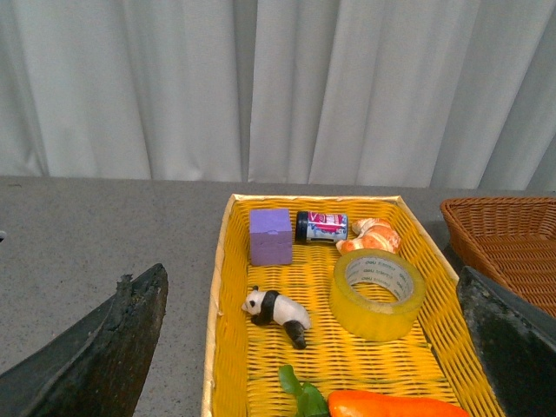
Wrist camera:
To be level with the basket at (433, 362), the gripper must still advance 16.9 cm.
From the hand's current position, the tape at (373, 321) is to the right.
Along its own axes, the gripper should go toward the basket at (433, 362) by 16.3 cm to the right and 26.8 cm down.
The forward offset of the tape at (373, 321) from the gripper's fingertips along the tool axis is 19.4 cm.
